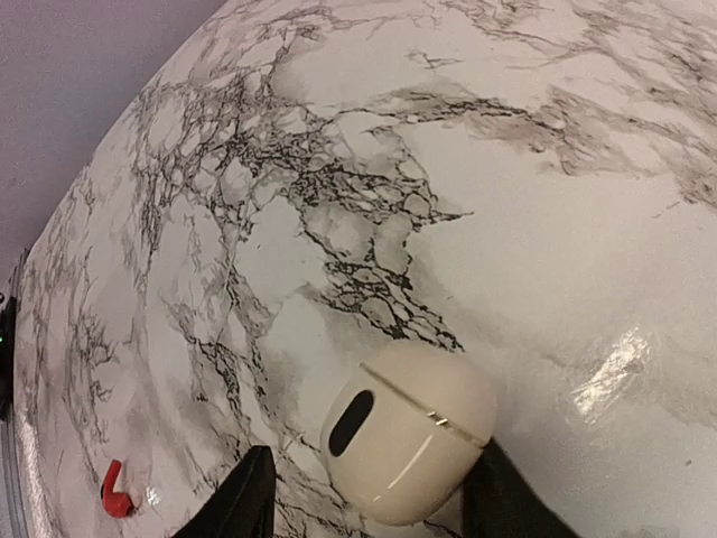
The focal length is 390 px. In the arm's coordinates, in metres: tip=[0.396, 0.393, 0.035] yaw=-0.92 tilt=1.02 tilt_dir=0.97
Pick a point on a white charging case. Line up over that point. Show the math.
White charging case: pixel (409, 425)
Going straight down, the gripper lands at: (387, 460)
Gap right in the image ≈ 0.022 m
Gap up in the image ≈ 0.008 m
Image right, in the arm's axes = (cos(yaw), sin(yaw)) = (cos(-0.92), sin(-0.92)) = (0.606, -0.796)
Image up, in the arm's axes = (-sin(yaw), cos(yaw)) = (0.796, 0.606)
Move = gap right × image right + gap up × image up = 0.022 × (0.606, -0.796) + 0.008 × (0.796, 0.606) = (0.020, -0.013) m
New position = tip + move = (0.396, 0.393) + (0.020, -0.013) = (0.416, 0.380) m
Length of the move = √(0.020² + (-0.013)²) = 0.024 m
Already lined up (within 0.02 m)? 0.024 ≥ 0.02, so no
